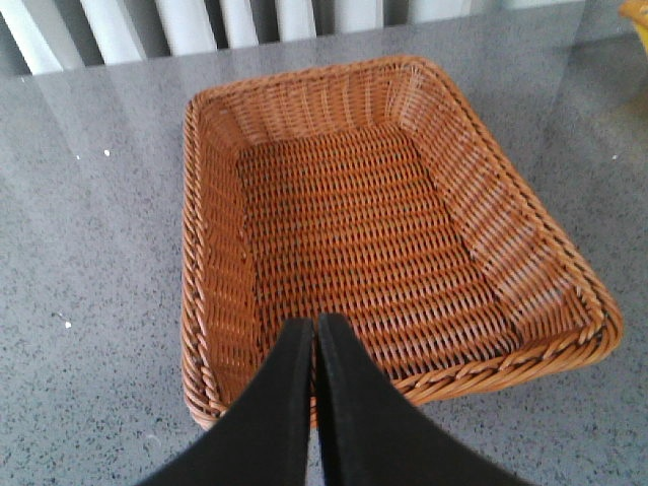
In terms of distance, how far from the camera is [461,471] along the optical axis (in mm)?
61

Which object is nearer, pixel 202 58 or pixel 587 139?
pixel 587 139

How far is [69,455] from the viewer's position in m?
0.312

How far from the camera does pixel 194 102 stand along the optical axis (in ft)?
1.460

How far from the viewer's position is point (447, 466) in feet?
0.203

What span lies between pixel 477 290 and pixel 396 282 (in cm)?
5.7

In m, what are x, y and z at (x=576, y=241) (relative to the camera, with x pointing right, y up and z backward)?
(0.200, 0.001, -0.397)

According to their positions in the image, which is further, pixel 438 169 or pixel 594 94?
pixel 594 94

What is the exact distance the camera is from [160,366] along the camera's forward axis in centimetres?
34.7

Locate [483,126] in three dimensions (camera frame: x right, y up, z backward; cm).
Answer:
(12.8, 9.4, -39.8)

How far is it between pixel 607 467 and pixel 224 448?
11.75 inches

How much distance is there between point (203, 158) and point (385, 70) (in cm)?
20.2

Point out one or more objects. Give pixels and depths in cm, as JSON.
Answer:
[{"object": "brown basket", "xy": [218, 293], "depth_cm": 32.2}]

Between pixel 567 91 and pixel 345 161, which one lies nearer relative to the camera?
pixel 345 161

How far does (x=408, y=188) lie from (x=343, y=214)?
6.5 cm

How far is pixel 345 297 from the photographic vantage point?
361 millimetres

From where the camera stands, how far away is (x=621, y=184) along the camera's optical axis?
0.439m

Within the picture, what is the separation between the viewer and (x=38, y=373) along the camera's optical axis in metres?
0.350
